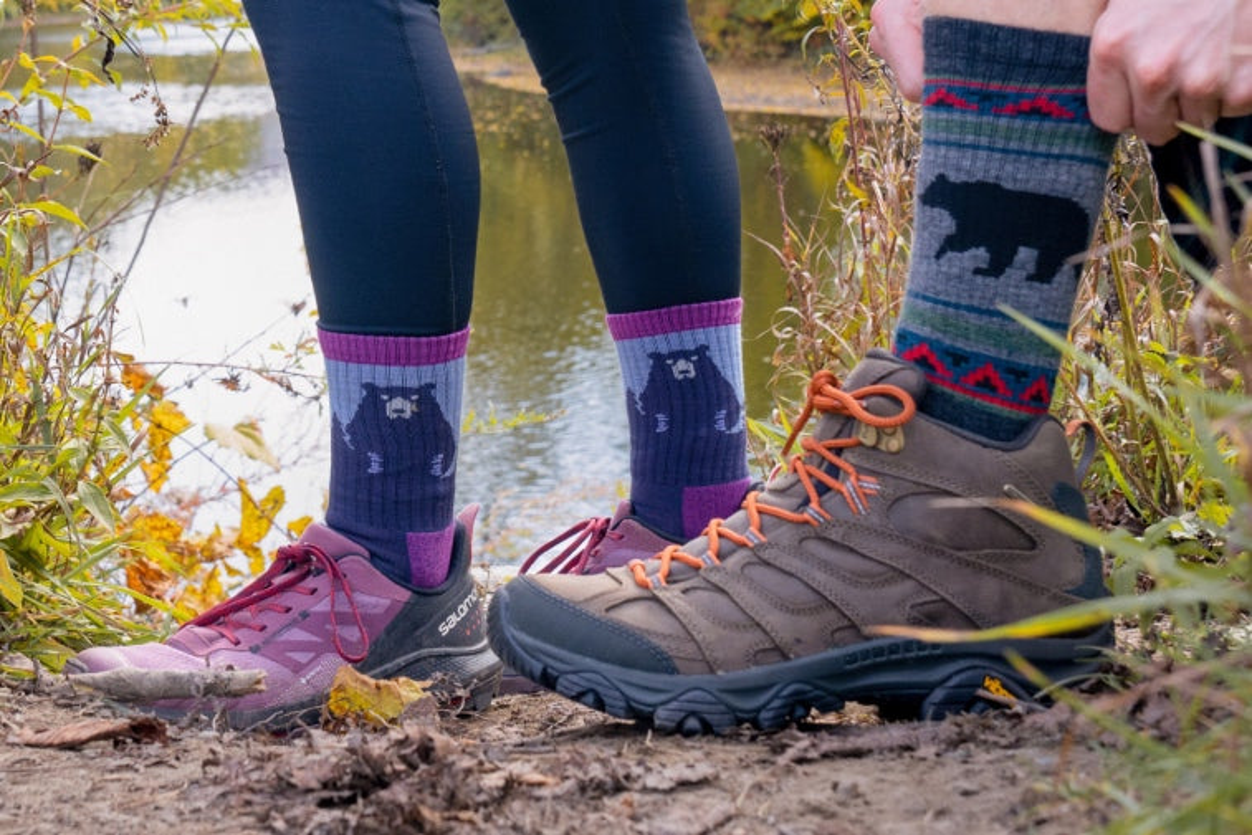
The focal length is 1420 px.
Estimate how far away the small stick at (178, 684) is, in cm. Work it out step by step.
Edges: (70, 684), (265, 684)
True size: about 19.4 cm
Size in the image = 265 - 70 = 195 px
Distance from the camera = focal length * true size / size in the image = 1420 * 19.4 / 195 = 141.3 cm
